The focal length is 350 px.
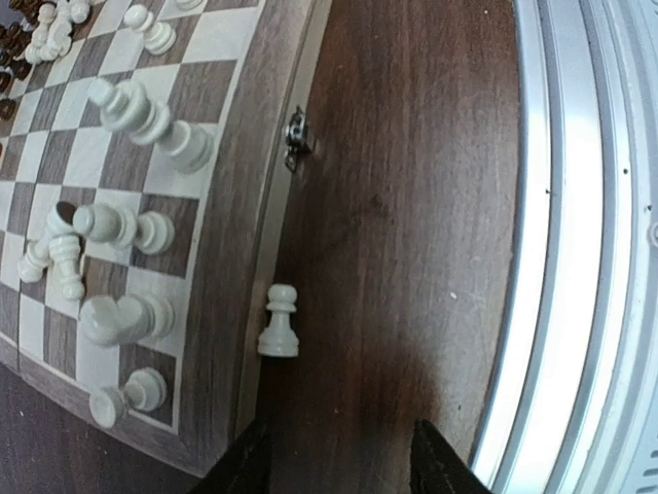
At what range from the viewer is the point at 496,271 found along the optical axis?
0.127 meters

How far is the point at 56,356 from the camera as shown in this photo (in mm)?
129

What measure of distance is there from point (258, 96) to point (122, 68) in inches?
3.38

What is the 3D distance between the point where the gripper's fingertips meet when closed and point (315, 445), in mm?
49

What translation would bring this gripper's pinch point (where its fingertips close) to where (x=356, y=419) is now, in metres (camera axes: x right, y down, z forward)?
(0.006, 0.013, 0.038)

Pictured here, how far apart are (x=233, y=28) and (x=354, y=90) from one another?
0.062 m

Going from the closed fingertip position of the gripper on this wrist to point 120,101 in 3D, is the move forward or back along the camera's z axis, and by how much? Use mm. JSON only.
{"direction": "back", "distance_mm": 19}

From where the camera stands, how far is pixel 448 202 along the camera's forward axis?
0.431ft

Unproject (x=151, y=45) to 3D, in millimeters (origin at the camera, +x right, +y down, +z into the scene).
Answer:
(-87, -99, 125)

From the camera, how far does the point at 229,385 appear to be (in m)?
0.116

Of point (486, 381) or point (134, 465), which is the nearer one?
point (486, 381)

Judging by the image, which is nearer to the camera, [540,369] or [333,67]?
[540,369]

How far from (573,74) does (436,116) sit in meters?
0.078

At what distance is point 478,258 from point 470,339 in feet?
0.104

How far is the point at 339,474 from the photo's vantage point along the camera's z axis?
0.427 feet

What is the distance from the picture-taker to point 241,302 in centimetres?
11.7

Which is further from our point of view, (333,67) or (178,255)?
(333,67)

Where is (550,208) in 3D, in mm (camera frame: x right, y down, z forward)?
(88, -20, 125)

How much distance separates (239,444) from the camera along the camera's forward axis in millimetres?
76

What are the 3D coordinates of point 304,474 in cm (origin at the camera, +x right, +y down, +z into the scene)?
(-1.5, 9.6, 13.2)

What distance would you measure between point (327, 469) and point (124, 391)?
0.089m

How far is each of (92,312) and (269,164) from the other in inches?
3.08

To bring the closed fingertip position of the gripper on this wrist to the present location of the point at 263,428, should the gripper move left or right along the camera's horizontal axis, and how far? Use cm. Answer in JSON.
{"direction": "left", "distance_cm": 2.2}

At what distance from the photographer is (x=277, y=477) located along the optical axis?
5.26 inches

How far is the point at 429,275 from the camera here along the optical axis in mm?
131
